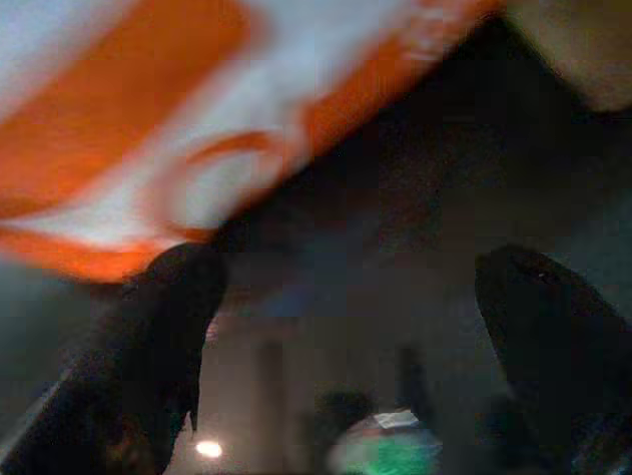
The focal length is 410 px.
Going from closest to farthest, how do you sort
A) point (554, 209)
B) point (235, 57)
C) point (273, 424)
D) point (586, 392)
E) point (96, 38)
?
point (586, 392)
point (96, 38)
point (235, 57)
point (273, 424)
point (554, 209)

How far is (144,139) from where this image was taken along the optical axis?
0.396 ft

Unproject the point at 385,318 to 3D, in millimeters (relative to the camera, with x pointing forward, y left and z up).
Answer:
(172, -29, -34)

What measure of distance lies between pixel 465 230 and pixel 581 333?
122mm

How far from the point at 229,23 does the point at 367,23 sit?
0.053 metres

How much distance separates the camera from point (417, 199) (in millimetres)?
190

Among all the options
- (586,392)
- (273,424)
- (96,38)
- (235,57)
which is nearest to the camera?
(586,392)

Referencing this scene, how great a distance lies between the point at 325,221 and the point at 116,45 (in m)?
0.114

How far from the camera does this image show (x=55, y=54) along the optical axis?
0.088m

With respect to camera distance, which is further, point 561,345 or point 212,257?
point 212,257

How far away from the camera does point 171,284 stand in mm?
75

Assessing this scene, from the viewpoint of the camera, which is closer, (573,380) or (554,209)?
(573,380)

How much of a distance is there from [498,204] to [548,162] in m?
0.036

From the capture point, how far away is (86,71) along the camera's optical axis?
0.310ft

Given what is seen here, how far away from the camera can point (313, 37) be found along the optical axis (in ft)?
0.412

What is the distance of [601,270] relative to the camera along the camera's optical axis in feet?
0.576

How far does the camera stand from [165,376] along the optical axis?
0.068m

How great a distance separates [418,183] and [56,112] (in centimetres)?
14.7

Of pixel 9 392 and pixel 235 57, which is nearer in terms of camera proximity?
pixel 235 57

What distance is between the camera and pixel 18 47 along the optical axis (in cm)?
8.4

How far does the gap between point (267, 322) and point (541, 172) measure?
0.147m

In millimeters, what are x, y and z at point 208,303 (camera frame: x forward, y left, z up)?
(88, 23, -14)

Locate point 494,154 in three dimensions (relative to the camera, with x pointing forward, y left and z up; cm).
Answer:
(19.8, -8.7, 4.0)
